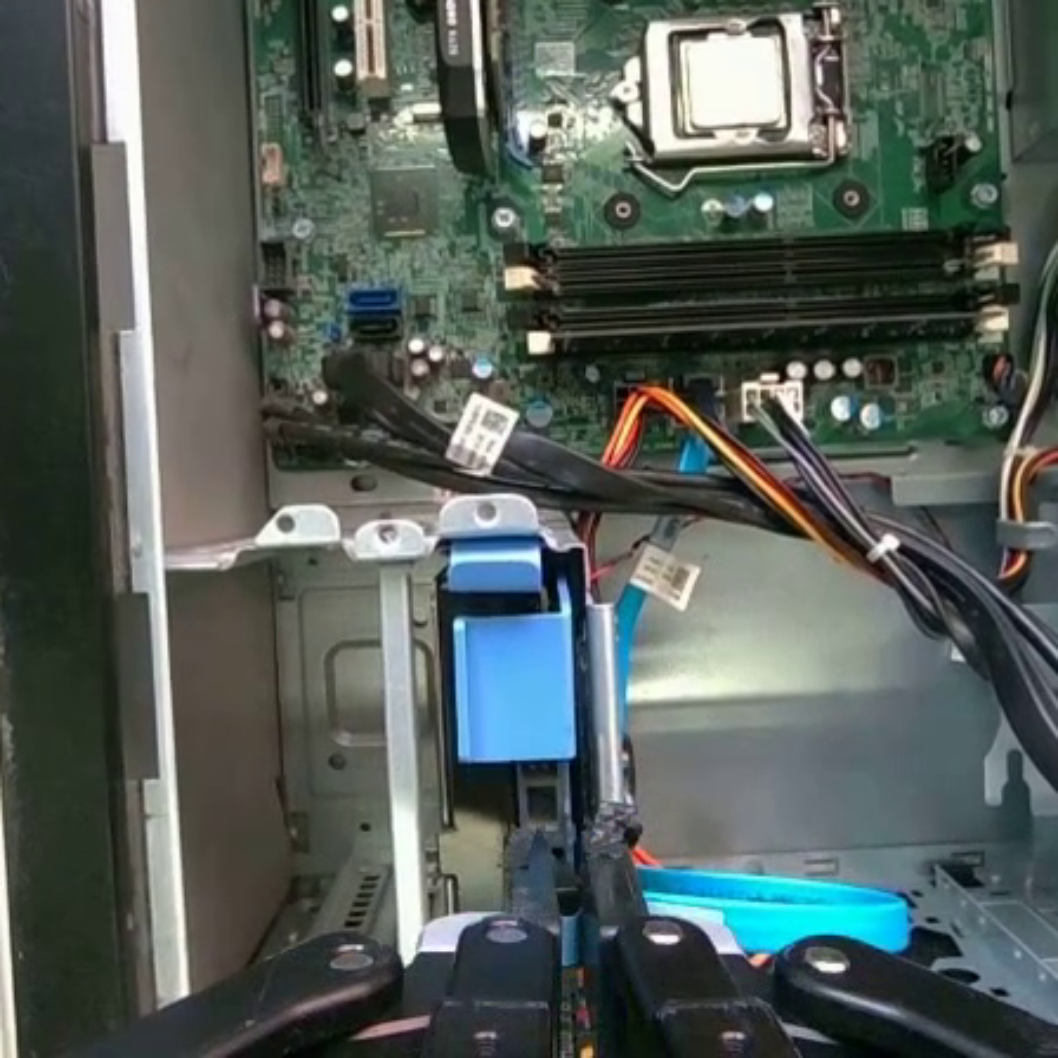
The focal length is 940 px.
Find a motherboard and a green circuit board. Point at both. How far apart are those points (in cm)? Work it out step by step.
Motherboard: pixel (575, 161), depth ≈ 30.7 cm
Green circuit board: pixel (364, 201), depth ≈ 30.8 cm
Gap across the image ≈ 7.1 cm
Depth gap = 30.8 − 30.7 = 0.1 cm
Distance = √(gap across the image² + depth gap²) = √(7.1² + 0.1²) = 7.1 cm
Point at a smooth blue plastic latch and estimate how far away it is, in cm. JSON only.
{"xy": [771, 915], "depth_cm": 17.8}
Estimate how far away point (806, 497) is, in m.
0.260
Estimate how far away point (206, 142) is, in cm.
25.8
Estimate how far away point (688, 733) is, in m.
0.326
